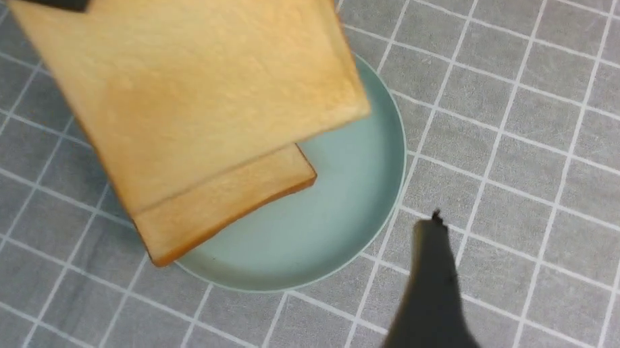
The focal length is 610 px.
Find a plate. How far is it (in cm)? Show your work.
Position in the image: (330, 199)
Opposite edges: (240, 290), (399, 111)
Span in the image = √((399 - 240)² + (290 - 111)²) = 239 px
Actual span ≈ 15.9 cm
Depth = focal length · actual span / span in the image = 610 · 15.9 / 239 = 40.6 cm
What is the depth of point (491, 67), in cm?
45.3
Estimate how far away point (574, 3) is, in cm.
46.9
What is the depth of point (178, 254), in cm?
38.8
